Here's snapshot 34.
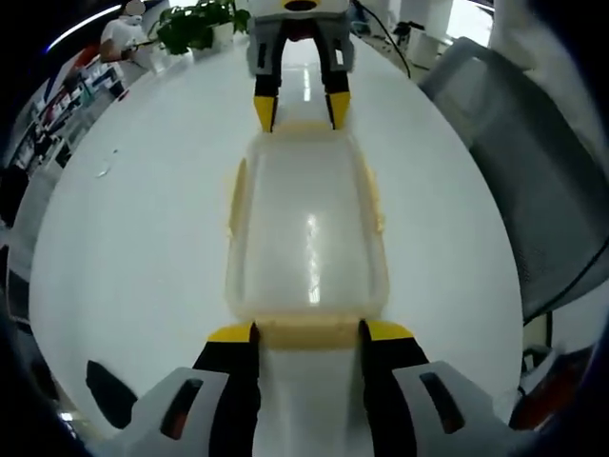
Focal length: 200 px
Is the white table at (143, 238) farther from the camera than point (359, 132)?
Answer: No.
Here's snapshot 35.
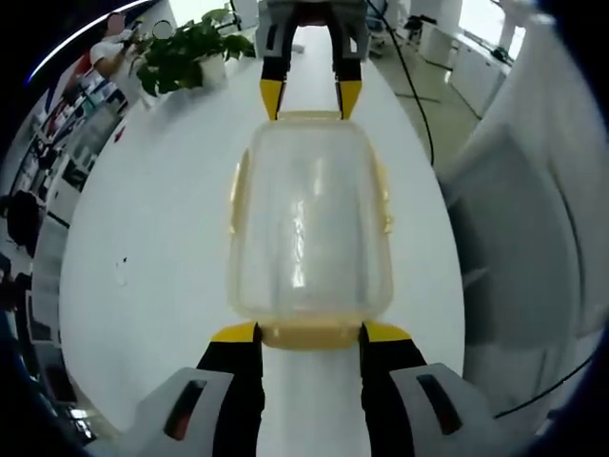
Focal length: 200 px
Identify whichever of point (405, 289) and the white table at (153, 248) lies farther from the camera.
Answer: The white table at (153, 248).
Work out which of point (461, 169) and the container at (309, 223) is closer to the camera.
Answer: The container at (309, 223).
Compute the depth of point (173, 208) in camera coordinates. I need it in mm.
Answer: About 307 mm.
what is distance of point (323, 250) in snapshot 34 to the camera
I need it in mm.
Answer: About 147 mm.
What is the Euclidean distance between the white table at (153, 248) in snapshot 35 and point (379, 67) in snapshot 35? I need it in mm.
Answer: About 3003 mm.
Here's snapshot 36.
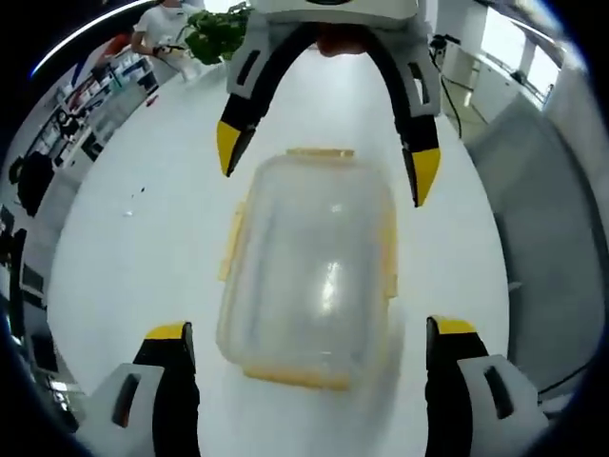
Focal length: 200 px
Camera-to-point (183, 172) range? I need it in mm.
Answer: About 284 mm.
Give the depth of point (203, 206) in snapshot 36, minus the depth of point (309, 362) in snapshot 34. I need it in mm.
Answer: 132 mm.
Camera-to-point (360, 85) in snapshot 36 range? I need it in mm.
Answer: About 373 mm.
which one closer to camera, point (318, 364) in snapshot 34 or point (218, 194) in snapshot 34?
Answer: Point (318, 364) in snapshot 34.
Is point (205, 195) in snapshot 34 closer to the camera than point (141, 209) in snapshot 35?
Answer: Yes.
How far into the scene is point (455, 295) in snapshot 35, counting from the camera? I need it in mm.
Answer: About 220 mm.
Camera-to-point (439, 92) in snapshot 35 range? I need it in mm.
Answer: About 1699 mm.
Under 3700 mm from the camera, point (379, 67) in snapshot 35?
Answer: Yes.
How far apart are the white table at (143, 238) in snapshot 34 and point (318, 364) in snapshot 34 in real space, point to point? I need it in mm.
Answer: About 197 mm.
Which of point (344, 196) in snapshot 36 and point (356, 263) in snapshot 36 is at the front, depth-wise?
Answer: Point (356, 263) in snapshot 36.
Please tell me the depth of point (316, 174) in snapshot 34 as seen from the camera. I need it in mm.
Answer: About 177 mm.
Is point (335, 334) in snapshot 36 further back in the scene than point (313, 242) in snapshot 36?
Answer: No.
